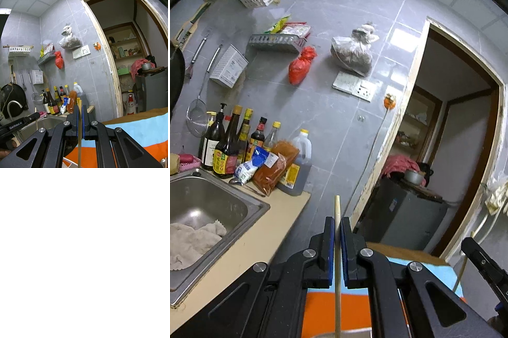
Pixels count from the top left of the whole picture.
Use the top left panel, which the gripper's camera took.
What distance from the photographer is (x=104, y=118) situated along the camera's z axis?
2.271ft

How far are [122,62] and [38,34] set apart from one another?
180.3cm

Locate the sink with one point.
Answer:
(47, 122)

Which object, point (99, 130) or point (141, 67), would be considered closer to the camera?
point (99, 130)

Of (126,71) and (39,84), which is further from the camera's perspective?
(126,71)

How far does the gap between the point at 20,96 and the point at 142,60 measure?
1.953 metres

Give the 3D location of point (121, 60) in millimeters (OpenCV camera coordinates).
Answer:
(901, -561, 1703)

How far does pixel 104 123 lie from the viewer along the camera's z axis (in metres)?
0.380

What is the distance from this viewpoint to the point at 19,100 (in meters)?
0.524

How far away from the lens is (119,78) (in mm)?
1767

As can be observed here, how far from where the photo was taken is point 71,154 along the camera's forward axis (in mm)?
214

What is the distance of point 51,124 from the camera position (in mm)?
637

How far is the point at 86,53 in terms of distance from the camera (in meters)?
0.659

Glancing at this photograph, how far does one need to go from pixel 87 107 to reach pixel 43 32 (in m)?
1.164

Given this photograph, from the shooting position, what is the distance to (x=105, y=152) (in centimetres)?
3.9

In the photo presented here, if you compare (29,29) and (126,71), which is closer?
(29,29)

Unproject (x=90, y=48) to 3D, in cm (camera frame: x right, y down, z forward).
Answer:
(5.7, -30.2, 64.1)

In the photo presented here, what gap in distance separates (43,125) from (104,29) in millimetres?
2215
